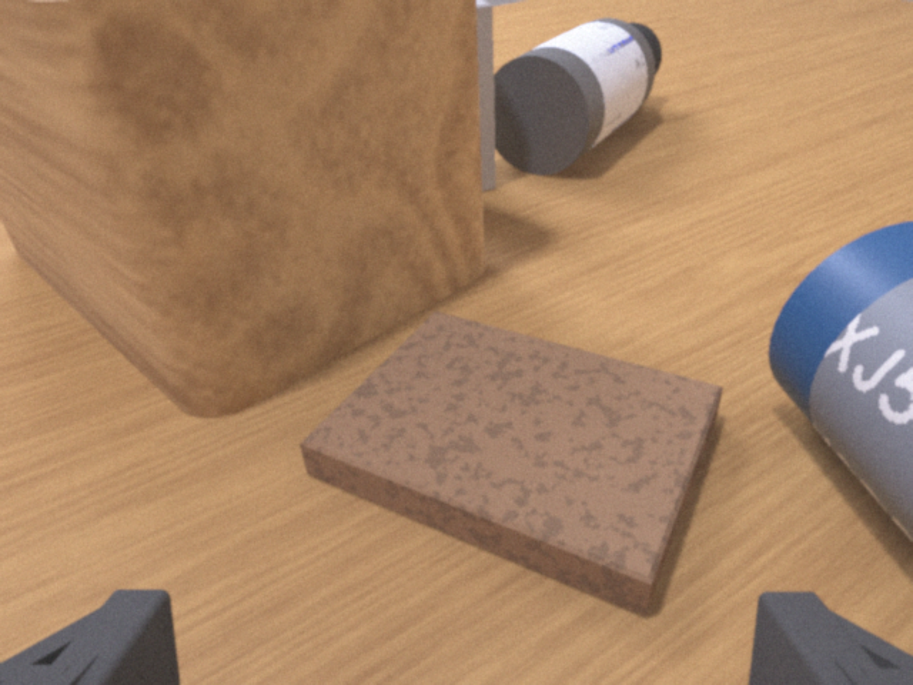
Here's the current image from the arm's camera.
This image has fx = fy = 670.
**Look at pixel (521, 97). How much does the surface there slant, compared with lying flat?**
90 deg

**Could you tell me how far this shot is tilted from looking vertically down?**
55 deg

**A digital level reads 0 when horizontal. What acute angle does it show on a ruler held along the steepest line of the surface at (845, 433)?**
80 deg

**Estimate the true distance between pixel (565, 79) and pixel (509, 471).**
16.8 cm

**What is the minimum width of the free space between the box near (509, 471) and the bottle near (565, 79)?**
11.4 cm

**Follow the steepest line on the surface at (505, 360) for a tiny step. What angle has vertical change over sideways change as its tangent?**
0 deg

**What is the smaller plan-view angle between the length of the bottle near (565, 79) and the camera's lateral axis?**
58 deg

